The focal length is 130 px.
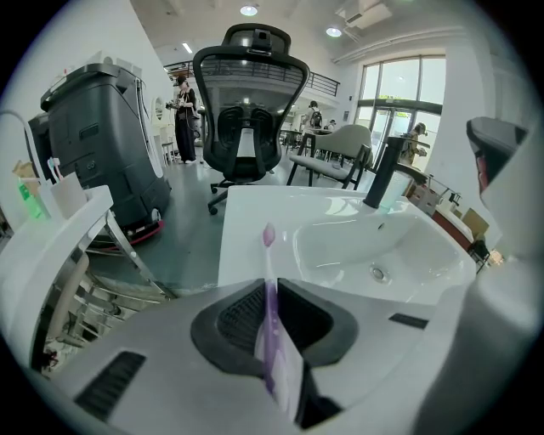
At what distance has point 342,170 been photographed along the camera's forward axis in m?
0.714

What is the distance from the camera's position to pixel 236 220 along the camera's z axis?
18.7cm

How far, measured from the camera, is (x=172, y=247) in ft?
2.040

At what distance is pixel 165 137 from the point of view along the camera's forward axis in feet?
5.962

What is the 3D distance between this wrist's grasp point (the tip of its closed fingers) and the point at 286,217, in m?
0.115

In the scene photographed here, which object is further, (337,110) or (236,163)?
(337,110)

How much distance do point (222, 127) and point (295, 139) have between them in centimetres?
379.0

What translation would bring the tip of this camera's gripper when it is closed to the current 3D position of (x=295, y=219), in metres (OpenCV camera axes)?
(0.033, -0.048, 0.100)

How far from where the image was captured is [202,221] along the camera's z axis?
84.3 cm

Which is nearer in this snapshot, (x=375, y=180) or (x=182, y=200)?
(x=375, y=180)

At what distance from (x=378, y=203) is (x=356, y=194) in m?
0.063

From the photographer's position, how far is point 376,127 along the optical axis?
3119 mm

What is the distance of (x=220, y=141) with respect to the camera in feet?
2.071

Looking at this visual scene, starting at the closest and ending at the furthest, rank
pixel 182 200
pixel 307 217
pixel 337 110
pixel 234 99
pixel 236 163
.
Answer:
1. pixel 307 217
2. pixel 234 99
3. pixel 236 163
4. pixel 182 200
5. pixel 337 110

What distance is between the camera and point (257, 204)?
22.3 cm

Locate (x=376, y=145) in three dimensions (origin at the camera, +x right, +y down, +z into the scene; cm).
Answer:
(363.7, -245.3, 334.3)

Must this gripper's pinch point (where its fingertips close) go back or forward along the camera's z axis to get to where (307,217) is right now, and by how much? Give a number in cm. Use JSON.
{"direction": "forward", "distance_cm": 10.8}

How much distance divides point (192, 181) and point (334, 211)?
1608 millimetres

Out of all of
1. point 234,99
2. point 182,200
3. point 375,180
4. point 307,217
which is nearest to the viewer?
point 307,217

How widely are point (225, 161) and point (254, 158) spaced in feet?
0.543

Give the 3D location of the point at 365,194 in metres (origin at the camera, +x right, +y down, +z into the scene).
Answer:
(0.277, -0.065, 0.320)

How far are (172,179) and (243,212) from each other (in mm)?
1766

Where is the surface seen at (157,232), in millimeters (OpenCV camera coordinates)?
(-749, 106, 682)

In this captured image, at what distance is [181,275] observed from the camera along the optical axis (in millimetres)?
512

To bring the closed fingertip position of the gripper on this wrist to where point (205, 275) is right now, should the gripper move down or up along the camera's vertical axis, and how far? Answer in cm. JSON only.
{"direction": "down", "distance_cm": 23.1}

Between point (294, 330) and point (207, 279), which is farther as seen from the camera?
point (207, 279)

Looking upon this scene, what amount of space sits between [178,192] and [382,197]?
1.513 meters
